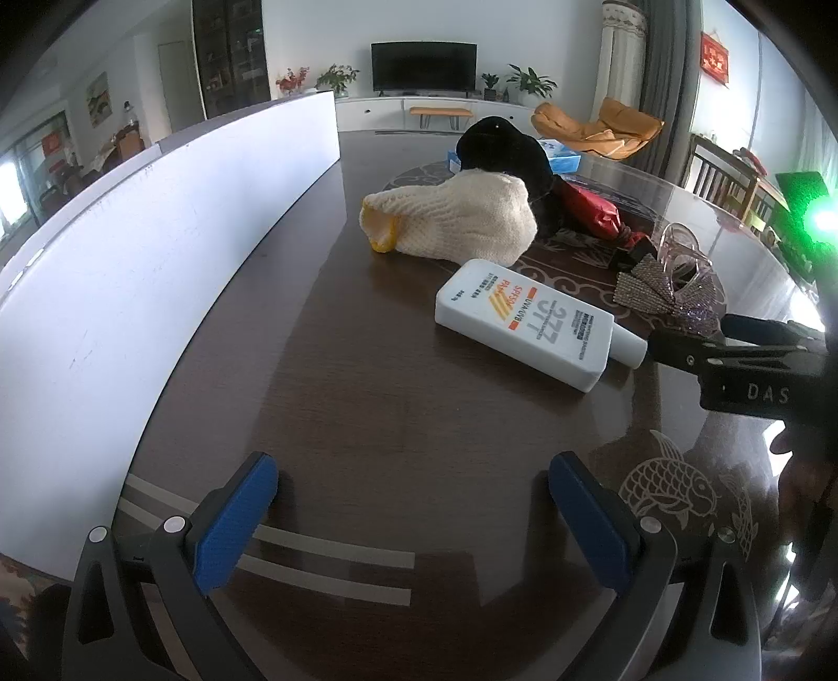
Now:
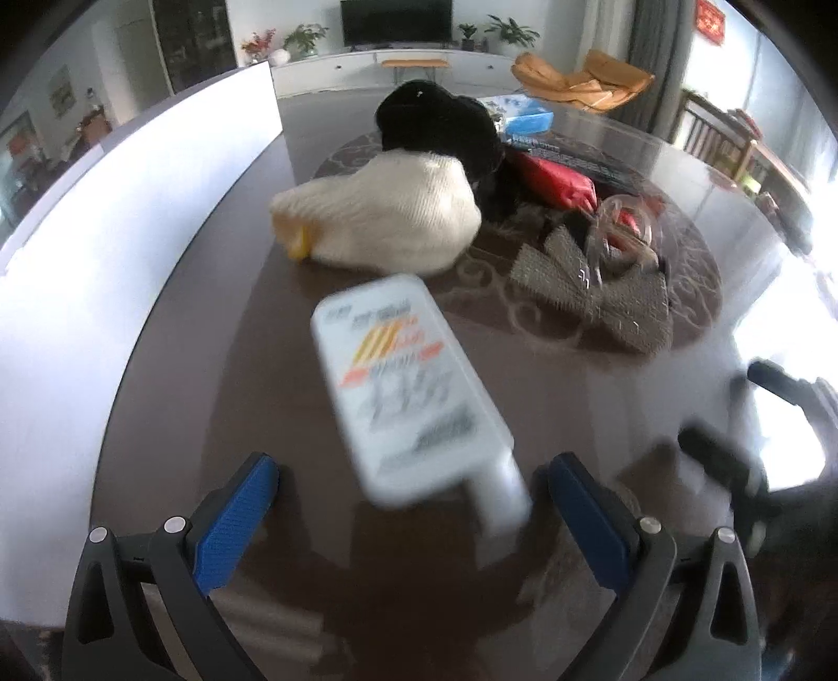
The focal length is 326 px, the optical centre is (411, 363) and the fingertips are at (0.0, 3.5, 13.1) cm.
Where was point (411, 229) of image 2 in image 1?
[491, 227]
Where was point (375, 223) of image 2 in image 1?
[462, 221]
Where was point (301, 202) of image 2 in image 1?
[395, 201]
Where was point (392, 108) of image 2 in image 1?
[474, 135]
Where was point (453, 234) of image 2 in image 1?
[520, 236]
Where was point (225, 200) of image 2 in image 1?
[290, 212]
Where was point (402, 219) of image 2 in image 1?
[486, 218]
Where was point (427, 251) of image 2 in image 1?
[499, 249]
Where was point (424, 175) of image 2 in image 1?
[502, 187]
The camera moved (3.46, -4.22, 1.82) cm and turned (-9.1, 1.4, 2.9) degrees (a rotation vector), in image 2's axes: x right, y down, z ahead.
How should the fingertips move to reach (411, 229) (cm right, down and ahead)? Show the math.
Match in image 1: (491, 227)
Lens distortion: too large to triangulate
Estimated depth ≈ 12.8 cm
Right of the camera ≈ 0.0 cm
Down from the camera ≈ -5.6 cm
From the fingertips = (right, down, depth) − fingertips = (0.0, -5.6, 12.8) − (0.0, 3.5, 13.1) = (0.0, -9.1, -0.3) cm
Would the fingertips close on that exact spot? no
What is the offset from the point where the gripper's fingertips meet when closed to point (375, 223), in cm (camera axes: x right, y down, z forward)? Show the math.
Match in image 1: (462, 221)
Lens distortion: too large to triangulate
Estimated depth ≈ 13.1 cm
Right of the camera ≈ -1.5 cm
Down from the camera ≈ -6.0 cm
From the fingertips = (right, down, depth) − fingertips = (-1.5, -6.0, 13.1) − (0.0, 3.5, 13.1) = (-1.5, -9.5, 0.0) cm
Would the fingertips close on that exact spot? no
